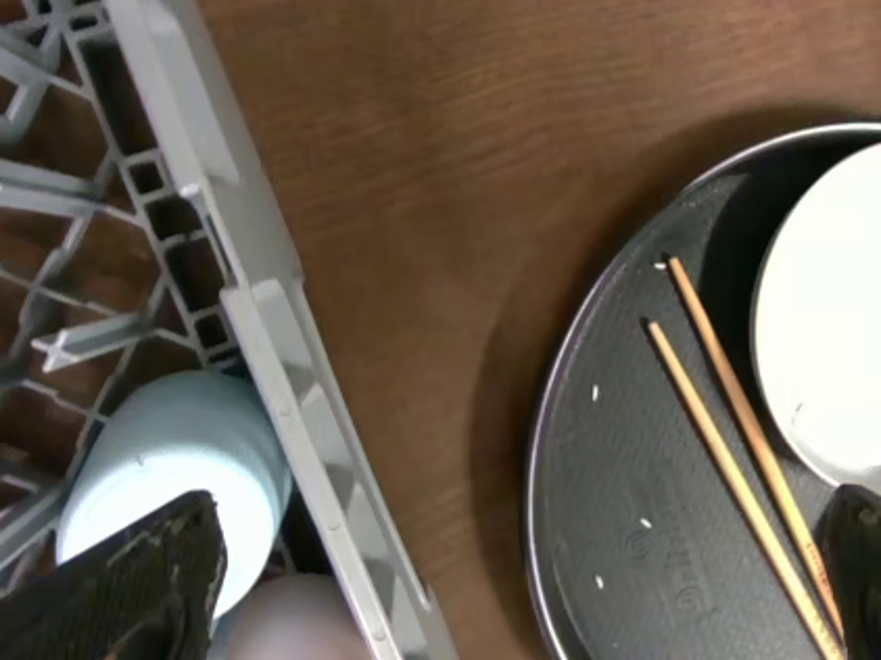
Q: Left or right: where is the dishwasher rack seen at x=99, y=46 relative to the jaws?
A: left
Q: How far should I advance the hand so its fingertips are level with the dishwasher rack seen at x=99, y=46? Use inches.
A: 9 inches
